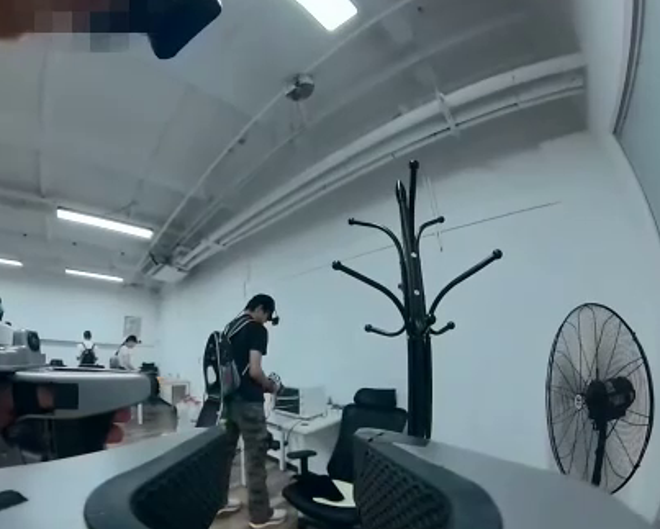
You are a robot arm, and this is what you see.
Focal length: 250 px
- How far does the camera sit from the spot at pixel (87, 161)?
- Approximately 219.2cm
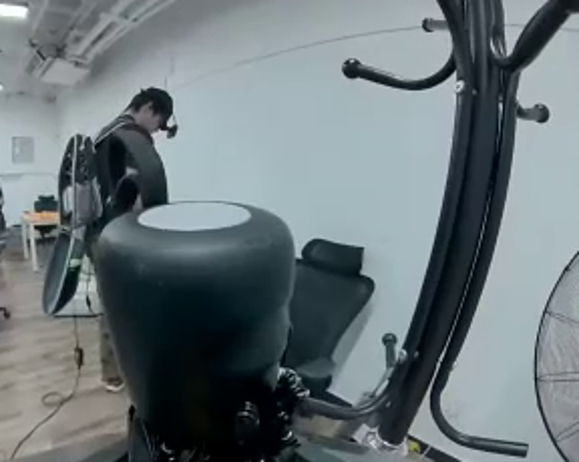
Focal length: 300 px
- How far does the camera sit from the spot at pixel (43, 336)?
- Approximately 180.3cm
